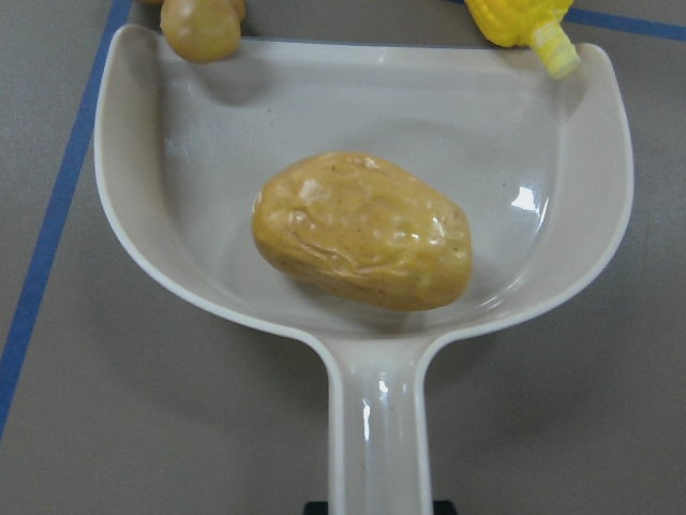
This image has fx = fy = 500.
- point (x=348, y=385) vs point (x=668, y=191) nearer: point (x=348, y=385)
- point (x=32, y=383) vs point (x=463, y=59) nearer: point (x=32, y=383)
- point (x=294, y=100) camera depth: 0.251m
- point (x=540, y=237) range from camera: 0.238m
- distance between point (x=540, y=237) and point (x=348, y=385): 0.142m
- point (x=550, y=113) depth estimate: 0.257m
